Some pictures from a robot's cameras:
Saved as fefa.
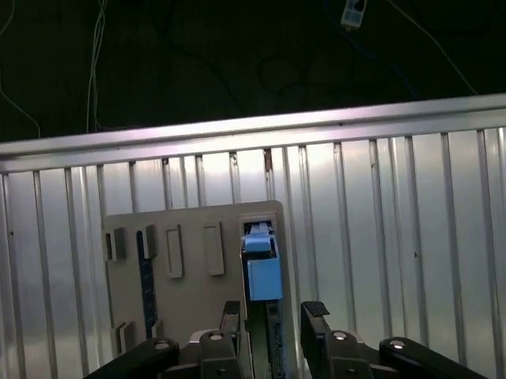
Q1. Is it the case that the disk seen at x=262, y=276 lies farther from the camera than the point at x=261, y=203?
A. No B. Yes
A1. A.

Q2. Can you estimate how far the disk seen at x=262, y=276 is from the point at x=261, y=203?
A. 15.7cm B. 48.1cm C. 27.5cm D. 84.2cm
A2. A.

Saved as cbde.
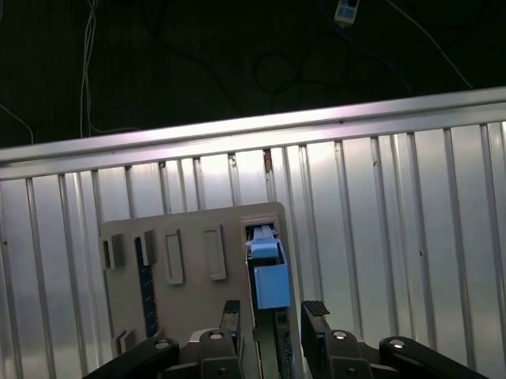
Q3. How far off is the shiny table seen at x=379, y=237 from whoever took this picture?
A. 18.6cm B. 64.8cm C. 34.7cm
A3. C.

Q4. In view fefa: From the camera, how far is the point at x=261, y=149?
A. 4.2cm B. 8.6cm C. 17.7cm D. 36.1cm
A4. D.

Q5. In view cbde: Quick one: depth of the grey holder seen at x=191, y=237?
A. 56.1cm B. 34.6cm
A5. B.

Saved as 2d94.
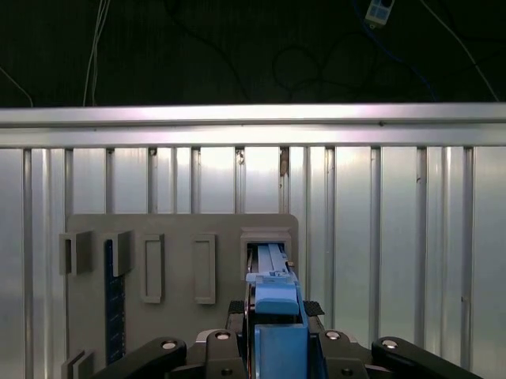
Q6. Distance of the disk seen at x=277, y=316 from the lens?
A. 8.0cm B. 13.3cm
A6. B.

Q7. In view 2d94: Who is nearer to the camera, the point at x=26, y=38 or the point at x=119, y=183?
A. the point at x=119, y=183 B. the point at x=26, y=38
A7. A.

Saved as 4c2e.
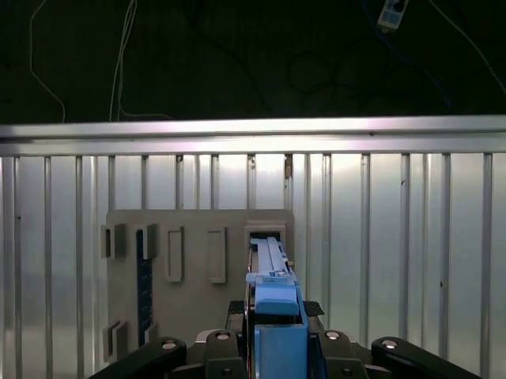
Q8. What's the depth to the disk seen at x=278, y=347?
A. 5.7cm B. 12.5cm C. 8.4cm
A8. B.

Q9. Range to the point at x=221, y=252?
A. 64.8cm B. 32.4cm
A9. B.

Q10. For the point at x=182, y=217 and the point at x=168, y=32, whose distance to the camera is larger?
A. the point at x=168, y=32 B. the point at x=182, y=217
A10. A.

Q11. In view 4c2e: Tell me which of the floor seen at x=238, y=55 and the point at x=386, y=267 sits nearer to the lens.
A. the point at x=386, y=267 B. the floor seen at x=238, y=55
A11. A.

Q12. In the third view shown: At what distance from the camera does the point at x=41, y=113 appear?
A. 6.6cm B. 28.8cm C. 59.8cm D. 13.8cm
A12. B.

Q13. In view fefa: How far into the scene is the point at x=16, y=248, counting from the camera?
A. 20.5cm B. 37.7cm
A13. B.

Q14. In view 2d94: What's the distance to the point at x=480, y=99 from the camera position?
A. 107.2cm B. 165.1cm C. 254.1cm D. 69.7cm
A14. A.

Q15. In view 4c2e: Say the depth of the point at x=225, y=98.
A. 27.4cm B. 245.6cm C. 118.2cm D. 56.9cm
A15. C.

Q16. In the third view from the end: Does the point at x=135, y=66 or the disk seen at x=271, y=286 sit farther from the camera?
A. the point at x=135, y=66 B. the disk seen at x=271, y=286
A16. A.

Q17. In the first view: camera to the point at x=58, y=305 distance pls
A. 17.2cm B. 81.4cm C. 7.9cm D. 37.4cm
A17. D.

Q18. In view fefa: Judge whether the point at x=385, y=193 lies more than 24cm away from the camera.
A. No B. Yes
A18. B.

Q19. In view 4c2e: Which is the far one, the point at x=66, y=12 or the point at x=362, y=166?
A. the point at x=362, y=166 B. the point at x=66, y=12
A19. B.

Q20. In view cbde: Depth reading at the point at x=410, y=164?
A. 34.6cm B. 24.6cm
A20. A.

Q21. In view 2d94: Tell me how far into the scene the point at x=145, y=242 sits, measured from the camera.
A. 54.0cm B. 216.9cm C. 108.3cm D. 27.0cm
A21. D.

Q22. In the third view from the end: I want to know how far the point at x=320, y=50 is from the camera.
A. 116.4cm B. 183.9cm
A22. A.

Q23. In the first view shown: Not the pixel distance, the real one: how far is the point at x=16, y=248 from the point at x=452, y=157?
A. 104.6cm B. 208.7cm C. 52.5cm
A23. C.

